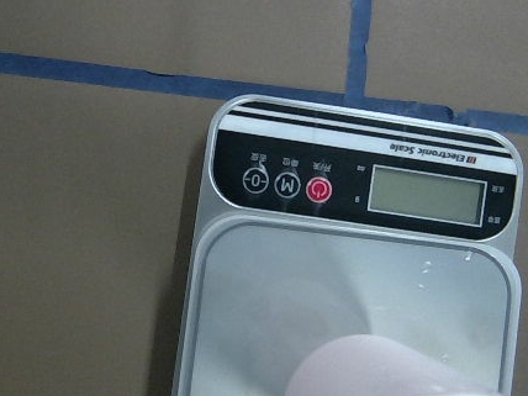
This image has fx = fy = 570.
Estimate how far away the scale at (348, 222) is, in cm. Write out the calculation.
True size ≈ 14.4 cm
Opposite edges: (188, 290), (514, 335)
Size in pixels = √((514 − 188)² + (335 − 290)²) = 329 px
Distance = focal length × true size ÷ size in pixels = 570 × 14.4 ÷ 329 = 24.9 cm
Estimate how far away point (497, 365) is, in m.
0.25
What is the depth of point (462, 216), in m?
0.27
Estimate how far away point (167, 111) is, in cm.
27.7
